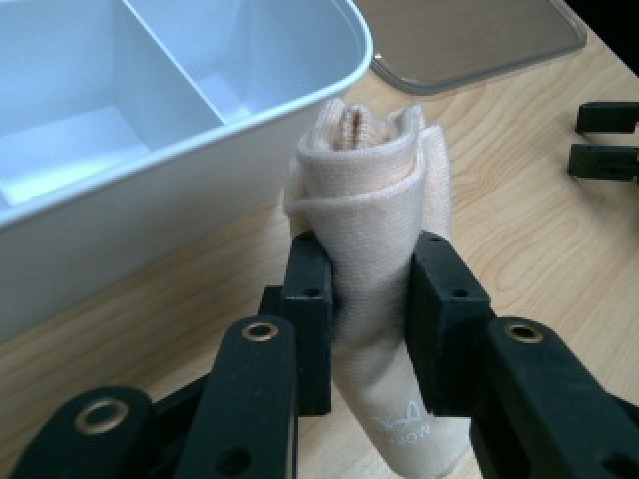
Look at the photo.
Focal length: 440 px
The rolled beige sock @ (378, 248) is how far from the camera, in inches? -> 3.4 inches
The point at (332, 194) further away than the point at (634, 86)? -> no
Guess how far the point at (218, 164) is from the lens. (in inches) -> 4.7 inches
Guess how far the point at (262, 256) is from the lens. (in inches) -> 7.3 inches
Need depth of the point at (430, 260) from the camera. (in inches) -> 3.4 inches
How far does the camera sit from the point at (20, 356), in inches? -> 5.3 inches
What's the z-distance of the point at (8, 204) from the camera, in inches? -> 4.0 inches
